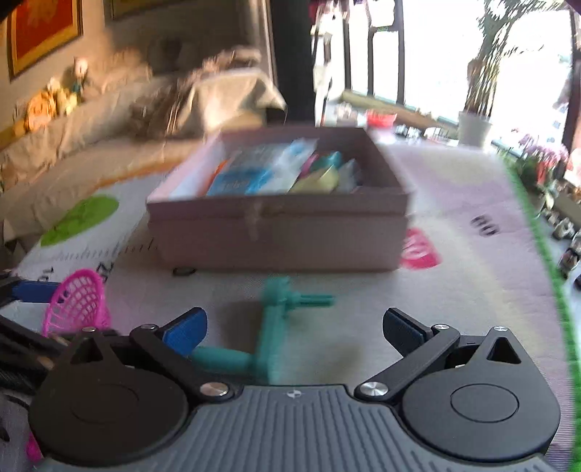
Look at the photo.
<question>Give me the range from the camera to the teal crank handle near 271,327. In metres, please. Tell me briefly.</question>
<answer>The teal crank handle near 271,327 has a depth from the camera of 0.146 m.</answer>
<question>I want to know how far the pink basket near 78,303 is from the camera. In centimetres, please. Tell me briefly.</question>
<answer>The distance from the camera to the pink basket near 78,303 is 16.0 cm.</answer>
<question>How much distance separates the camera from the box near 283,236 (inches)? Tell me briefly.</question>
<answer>The distance between the lens and the box near 283,236 is 7.4 in.</answer>
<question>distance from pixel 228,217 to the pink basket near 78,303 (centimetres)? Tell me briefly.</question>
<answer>The Euclidean distance from pixel 228,217 to the pink basket near 78,303 measures 14.1 cm.</answer>
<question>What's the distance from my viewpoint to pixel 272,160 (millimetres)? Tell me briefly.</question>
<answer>The range from the camera to pixel 272,160 is 237 mm.</answer>
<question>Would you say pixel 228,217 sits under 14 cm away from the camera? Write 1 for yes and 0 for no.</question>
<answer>0</answer>
